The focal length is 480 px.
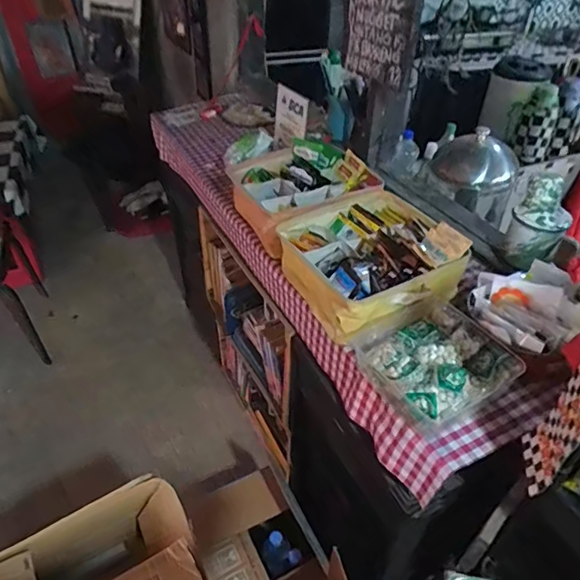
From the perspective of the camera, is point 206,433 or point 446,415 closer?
point 446,415

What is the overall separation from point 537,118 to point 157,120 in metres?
1.456

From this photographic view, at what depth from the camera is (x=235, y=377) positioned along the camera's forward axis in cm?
184.1

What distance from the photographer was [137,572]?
2.528 ft

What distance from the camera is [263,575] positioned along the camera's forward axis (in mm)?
1130

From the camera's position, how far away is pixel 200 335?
6.656ft

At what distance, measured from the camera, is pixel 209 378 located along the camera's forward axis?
2.029m

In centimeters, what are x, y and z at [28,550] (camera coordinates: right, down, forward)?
(-44.4, 44.2, 81.6)

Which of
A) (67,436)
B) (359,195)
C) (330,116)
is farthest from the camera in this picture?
(67,436)

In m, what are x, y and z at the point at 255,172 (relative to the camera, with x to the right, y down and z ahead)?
(-0.088, -0.294, 1.203)

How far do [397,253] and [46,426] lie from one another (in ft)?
5.074

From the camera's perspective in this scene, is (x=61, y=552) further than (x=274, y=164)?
No

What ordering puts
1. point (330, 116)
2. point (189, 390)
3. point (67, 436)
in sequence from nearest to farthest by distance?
point (330, 116), point (67, 436), point (189, 390)

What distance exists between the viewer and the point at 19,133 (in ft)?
6.570

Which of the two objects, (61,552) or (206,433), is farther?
(206,433)

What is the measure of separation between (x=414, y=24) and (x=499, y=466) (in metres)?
0.916

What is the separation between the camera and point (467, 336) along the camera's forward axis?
2.539 ft

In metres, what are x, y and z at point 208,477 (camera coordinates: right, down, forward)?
(-0.277, 0.636, 1.631)

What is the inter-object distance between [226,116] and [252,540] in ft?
4.667

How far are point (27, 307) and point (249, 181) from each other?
4.530ft

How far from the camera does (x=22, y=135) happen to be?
6.590 ft

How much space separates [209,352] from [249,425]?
38.4 cm

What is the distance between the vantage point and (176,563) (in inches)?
30.74
